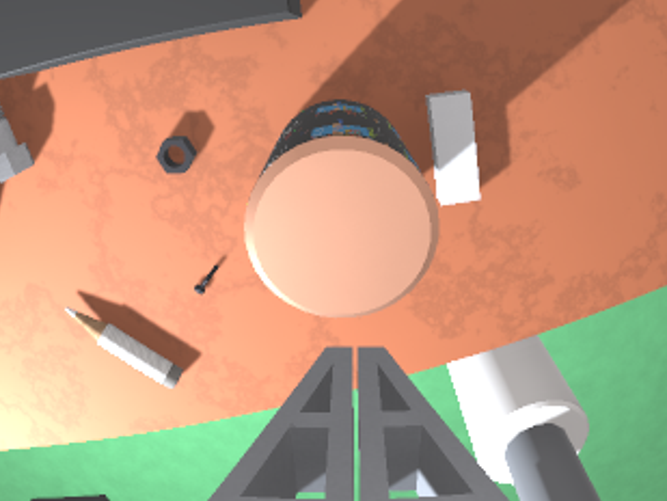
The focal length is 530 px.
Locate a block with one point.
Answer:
[454, 147]

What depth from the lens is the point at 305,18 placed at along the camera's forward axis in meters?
0.26

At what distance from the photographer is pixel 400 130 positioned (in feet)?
0.94

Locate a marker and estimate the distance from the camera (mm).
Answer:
[130, 350], 331 mm

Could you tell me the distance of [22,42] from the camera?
0.19m

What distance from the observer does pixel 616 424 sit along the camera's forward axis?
1.35 m

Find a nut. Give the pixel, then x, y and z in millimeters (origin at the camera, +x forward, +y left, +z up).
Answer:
(184,147), at (281, 83, 56)

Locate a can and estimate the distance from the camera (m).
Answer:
(342,214), 0.191 m

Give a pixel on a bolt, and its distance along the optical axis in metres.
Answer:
(1, 134), 0.268 metres

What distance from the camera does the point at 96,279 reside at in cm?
32.6
